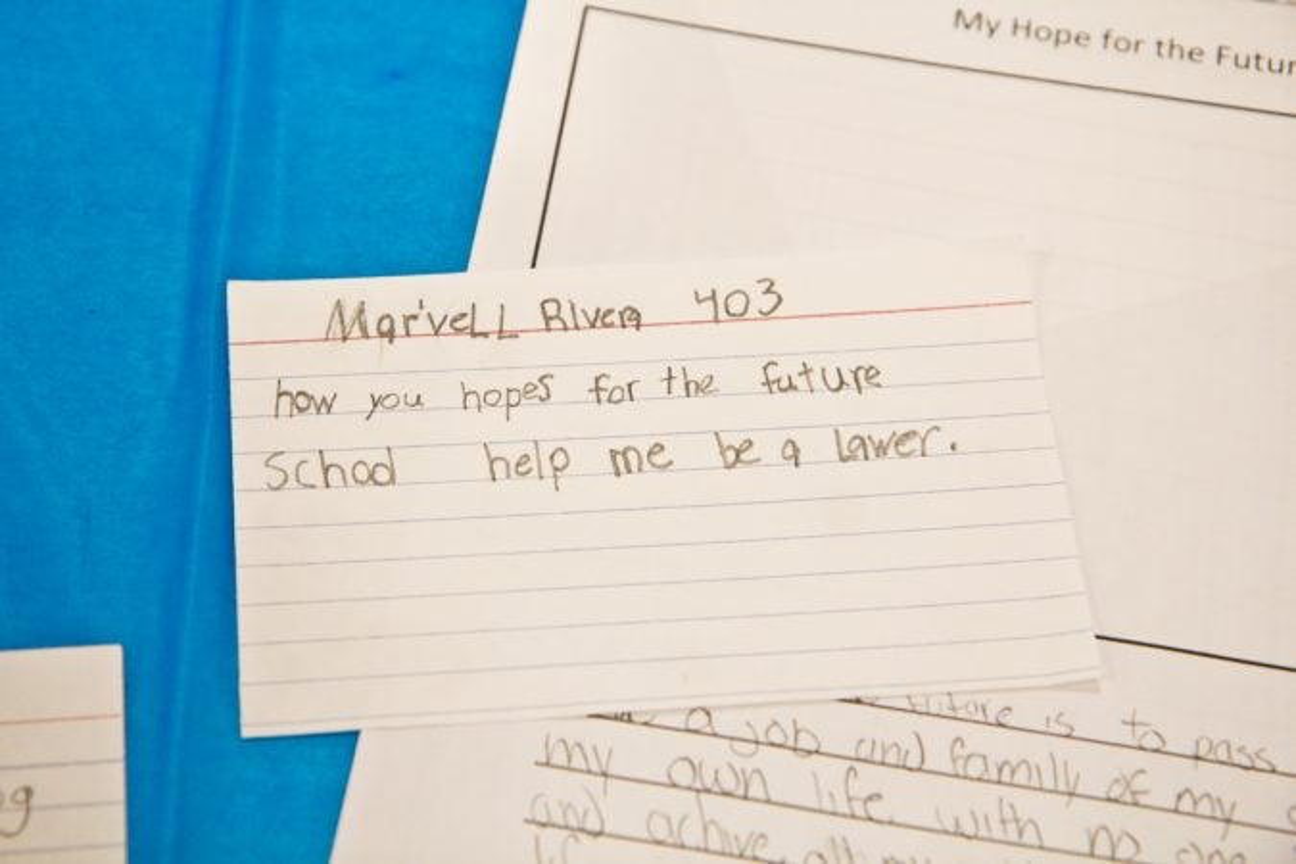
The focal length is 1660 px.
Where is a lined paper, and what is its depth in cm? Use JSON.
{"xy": [644, 492], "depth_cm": 25.4}
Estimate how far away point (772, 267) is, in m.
0.263
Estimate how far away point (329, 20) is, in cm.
27.9
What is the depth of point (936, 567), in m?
0.252
